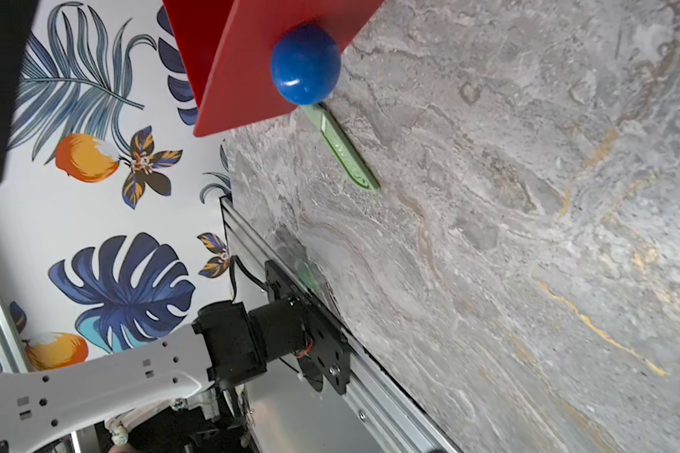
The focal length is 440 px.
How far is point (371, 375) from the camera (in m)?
0.433
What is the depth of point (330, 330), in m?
0.476
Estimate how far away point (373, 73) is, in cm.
31.9
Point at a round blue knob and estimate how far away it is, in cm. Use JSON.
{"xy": [308, 53], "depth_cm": 17.9}
